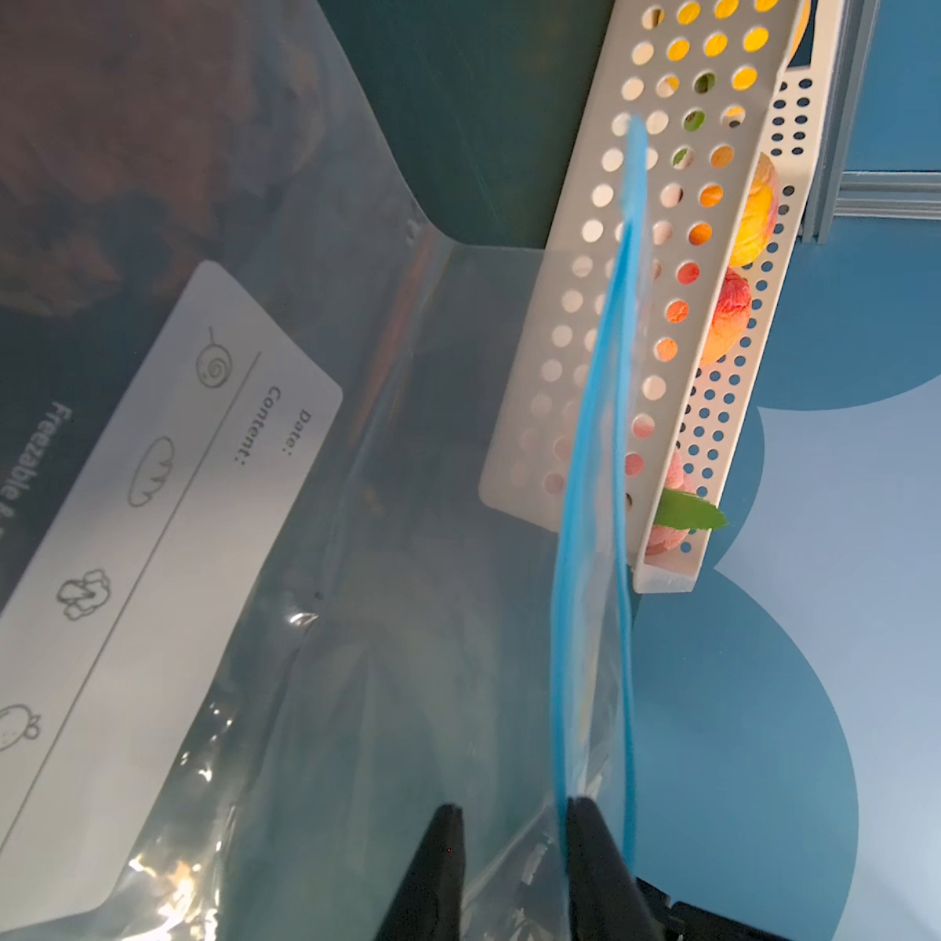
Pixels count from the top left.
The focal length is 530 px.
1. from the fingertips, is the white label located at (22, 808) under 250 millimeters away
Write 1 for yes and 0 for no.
1
